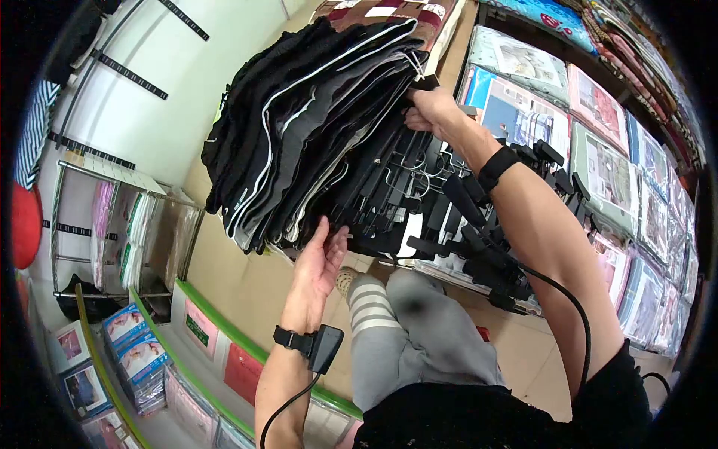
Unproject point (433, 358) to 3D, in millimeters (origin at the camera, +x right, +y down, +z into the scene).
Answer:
(159, 309, 435)

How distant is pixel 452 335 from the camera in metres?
0.454

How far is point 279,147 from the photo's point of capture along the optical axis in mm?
268

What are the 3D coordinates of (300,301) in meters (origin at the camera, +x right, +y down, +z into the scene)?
(-0.091, 0.116, 0.310)

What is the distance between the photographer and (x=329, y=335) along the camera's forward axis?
27.9cm

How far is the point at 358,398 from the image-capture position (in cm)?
43.5

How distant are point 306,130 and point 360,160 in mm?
159

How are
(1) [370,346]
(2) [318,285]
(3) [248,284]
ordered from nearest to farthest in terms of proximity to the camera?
(2) [318,285], (1) [370,346], (3) [248,284]

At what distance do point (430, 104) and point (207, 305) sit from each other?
1464 millimetres

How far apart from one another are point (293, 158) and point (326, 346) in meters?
0.244

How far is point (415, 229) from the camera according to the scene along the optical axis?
449 mm

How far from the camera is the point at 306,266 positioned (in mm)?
332

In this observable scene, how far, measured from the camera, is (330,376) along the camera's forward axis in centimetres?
93.0

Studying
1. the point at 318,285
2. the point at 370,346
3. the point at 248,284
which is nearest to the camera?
the point at 318,285

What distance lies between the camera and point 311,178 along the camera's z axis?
30.1 cm

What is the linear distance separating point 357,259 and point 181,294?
1.180 meters

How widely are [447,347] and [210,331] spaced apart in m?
1.234

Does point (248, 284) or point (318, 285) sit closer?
point (318, 285)

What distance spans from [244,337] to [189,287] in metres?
0.562

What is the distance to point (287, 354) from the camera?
0.853 ft

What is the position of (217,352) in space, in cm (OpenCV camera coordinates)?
(-82.0, 73.6, 95.0)
